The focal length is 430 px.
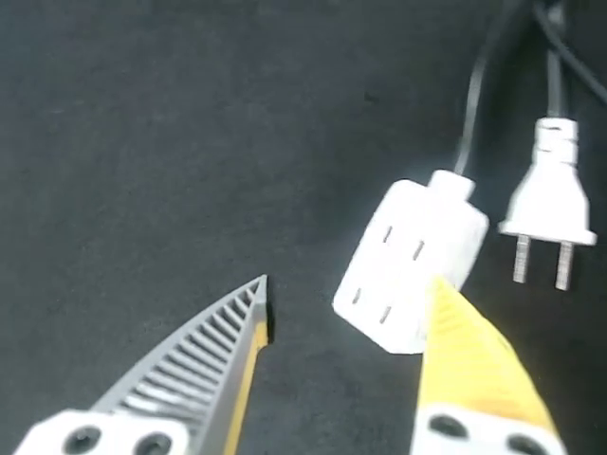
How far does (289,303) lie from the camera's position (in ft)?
0.54

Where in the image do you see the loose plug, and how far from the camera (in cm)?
(550, 203), 13.4 cm

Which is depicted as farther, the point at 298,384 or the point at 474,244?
the point at 298,384

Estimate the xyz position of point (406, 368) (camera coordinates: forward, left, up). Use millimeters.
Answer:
(156, -41, -53)

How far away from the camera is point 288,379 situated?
0.544ft

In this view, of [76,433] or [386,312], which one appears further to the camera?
[386,312]

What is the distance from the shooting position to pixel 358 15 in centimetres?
15.5

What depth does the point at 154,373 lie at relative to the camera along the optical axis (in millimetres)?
88

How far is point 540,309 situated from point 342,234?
0.07 meters

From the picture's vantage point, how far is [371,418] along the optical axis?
16.0 cm

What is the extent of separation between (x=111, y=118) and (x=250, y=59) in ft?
0.21

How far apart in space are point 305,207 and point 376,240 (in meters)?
0.04

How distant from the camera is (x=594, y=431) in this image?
14.4cm

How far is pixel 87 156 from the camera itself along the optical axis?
18.0cm

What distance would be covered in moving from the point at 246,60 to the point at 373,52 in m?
0.05

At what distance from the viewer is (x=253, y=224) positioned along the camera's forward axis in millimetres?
166

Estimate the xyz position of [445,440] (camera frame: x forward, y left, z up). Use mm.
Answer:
(69, -24, -35)

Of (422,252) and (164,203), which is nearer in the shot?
(422,252)
